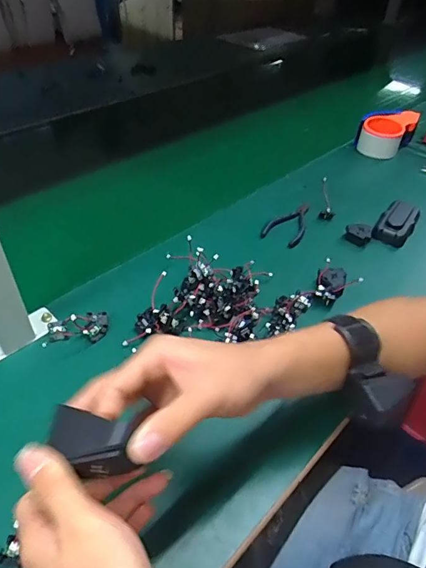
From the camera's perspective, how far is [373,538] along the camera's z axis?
0.431 metres

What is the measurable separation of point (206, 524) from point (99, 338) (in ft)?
0.735

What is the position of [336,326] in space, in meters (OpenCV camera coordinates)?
(0.104, 0.036, 0.358)

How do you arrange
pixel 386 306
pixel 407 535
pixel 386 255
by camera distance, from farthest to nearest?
pixel 386 255, pixel 407 535, pixel 386 306

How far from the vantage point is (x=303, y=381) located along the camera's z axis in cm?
33.5

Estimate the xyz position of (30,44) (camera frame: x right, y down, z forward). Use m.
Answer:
(-0.602, -0.794, 1.437)

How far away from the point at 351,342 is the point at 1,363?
0.352 metres

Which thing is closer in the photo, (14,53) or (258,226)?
(258,226)

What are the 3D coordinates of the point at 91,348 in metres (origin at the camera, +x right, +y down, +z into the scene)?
(-0.133, 0.070, 0.472)

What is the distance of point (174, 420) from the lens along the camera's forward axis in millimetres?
262

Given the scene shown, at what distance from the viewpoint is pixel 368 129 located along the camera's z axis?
0.859 metres

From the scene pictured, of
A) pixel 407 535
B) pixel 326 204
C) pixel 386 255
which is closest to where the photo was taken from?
pixel 407 535

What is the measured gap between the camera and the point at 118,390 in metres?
0.283

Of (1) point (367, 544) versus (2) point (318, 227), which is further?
(2) point (318, 227)

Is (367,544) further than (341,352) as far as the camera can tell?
Yes

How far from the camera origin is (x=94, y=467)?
255 mm

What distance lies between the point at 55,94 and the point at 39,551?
3.500ft

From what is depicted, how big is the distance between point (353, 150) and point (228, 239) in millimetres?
436

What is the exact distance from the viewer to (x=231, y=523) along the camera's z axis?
0.350 meters

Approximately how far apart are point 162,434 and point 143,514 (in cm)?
7.7

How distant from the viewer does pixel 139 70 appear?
1.127 meters

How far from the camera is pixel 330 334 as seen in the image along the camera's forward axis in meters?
0.351

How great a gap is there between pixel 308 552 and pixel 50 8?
5.363 feet
